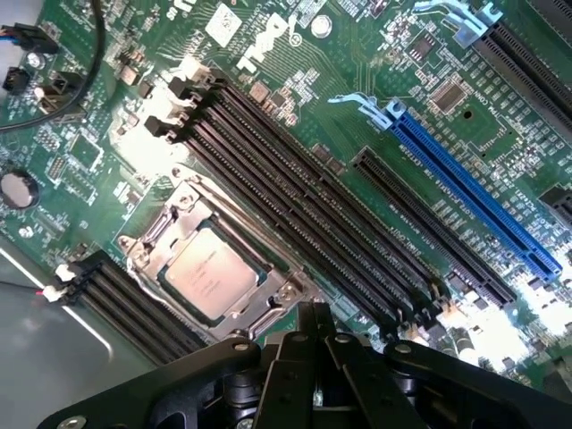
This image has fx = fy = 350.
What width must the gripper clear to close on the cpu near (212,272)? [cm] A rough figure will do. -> 4 centimetres.
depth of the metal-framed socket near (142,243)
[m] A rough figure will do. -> 0.19 metres.
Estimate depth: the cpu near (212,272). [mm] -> 182 millimetres.
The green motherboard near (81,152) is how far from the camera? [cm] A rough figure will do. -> 19 centimetres.
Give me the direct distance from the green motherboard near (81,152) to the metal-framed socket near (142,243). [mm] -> 58 millimetres.
